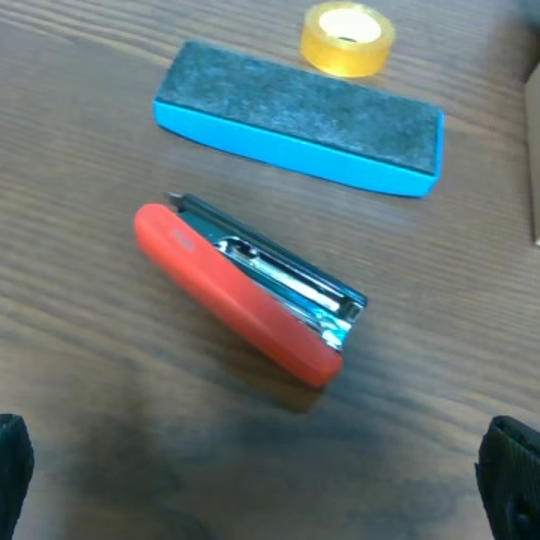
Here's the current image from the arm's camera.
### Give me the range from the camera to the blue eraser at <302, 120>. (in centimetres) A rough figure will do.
Estimated at 24 cm.

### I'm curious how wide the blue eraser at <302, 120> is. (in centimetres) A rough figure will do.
5 cm

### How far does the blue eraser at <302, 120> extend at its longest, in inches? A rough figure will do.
Estimated 6 in.

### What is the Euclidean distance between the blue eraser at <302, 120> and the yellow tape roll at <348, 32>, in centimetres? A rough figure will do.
About 10 cm apart.

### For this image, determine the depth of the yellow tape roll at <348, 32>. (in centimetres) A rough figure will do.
It's about 30 cm away.

